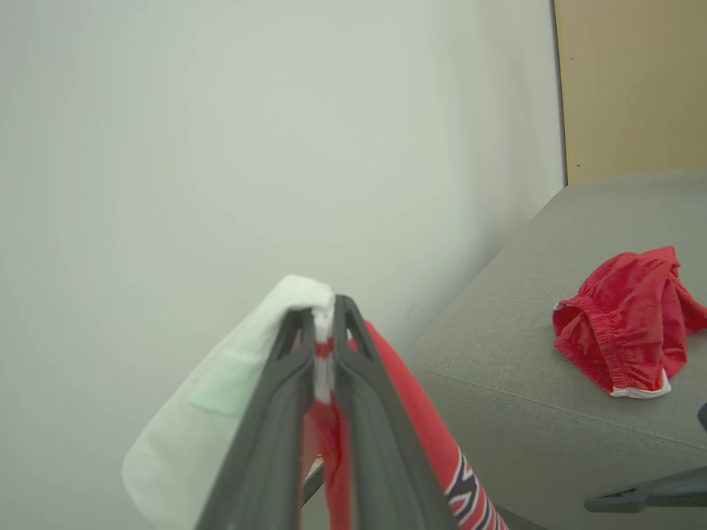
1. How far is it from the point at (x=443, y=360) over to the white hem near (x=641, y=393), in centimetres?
~28.6 centimetres
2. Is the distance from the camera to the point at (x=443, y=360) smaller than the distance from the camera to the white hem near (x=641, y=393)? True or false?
false
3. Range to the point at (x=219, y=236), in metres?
Roughly 0.661 metres from the viewpoint.
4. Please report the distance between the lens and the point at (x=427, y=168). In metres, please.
Roughly 1.090 metres.
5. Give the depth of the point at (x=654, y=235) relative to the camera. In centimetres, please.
Estimated at 79.2 centimetres.
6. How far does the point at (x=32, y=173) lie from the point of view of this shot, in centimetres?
I'd say 46.2 centimetres.
